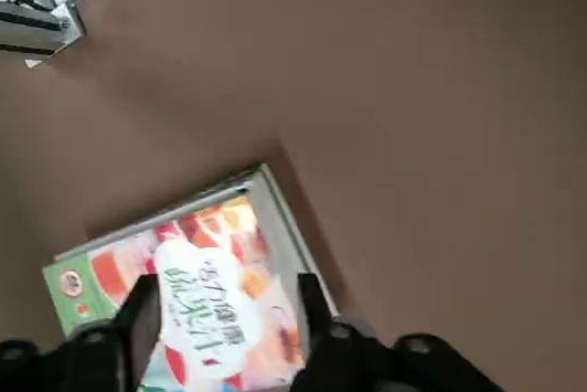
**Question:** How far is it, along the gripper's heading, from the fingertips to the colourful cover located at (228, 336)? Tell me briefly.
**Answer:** That'd be 0.222 metres.

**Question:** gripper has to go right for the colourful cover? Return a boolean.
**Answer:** false

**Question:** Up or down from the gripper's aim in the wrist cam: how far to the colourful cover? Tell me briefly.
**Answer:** Move 0.155 metres down.

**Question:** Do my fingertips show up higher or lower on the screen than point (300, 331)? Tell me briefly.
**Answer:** In the image, the fingertips appear higher than point (300, 331).

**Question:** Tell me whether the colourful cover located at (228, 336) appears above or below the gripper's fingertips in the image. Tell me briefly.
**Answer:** In the image, the colourful cover located at (228, 336) is below the gripper's fingertips.

